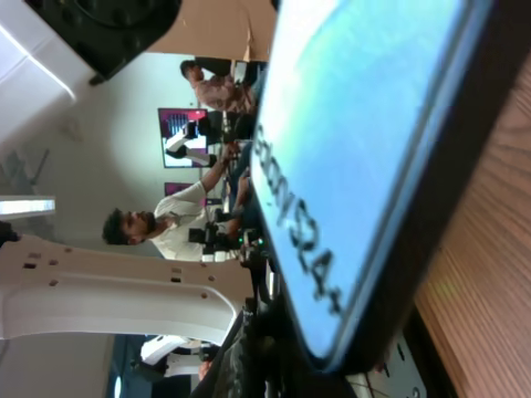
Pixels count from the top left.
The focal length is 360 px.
the phone at pixel x=376, y=144 left/right from fingers	Right 1.2 cm
the phone at pixel x=376, y=144 above/below tool axis (wrist cam)	Up 5.9 cm
